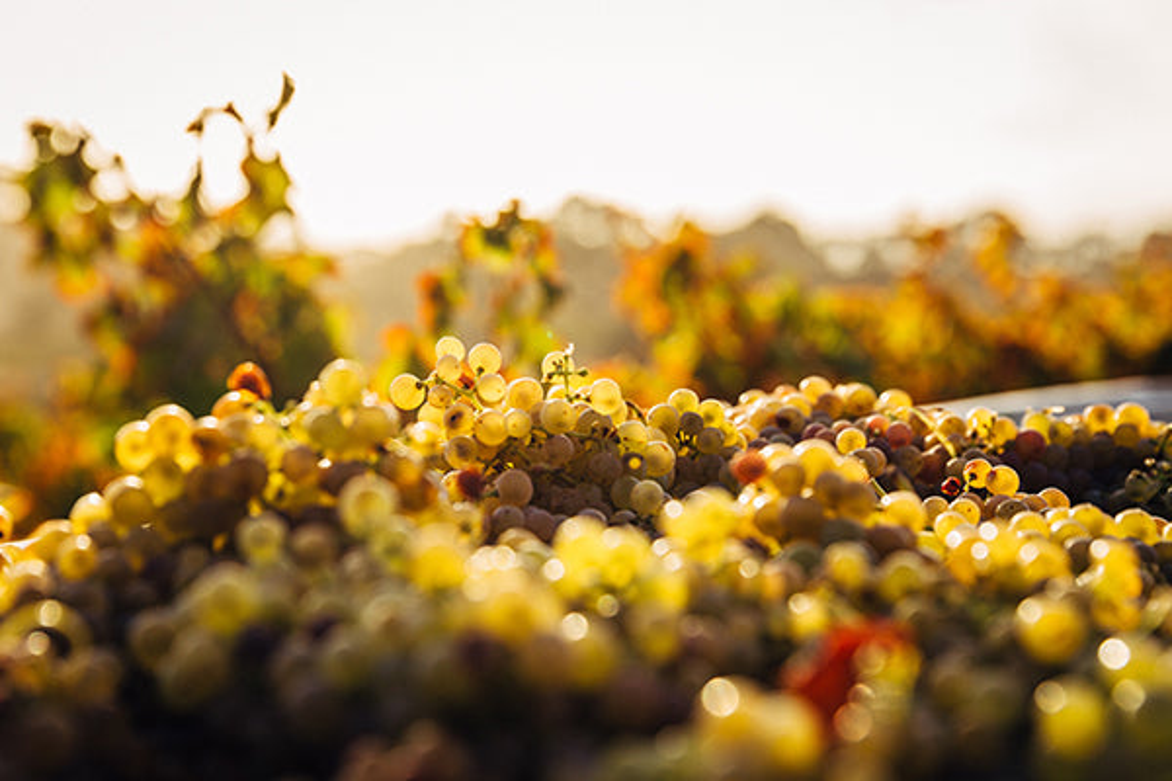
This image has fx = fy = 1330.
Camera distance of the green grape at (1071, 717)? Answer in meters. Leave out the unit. 0.227
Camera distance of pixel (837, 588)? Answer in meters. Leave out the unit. 0.286
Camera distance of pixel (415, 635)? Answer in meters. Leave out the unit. 0.248
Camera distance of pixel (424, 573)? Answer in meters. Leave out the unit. 0.266
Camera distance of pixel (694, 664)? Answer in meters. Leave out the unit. 0.252
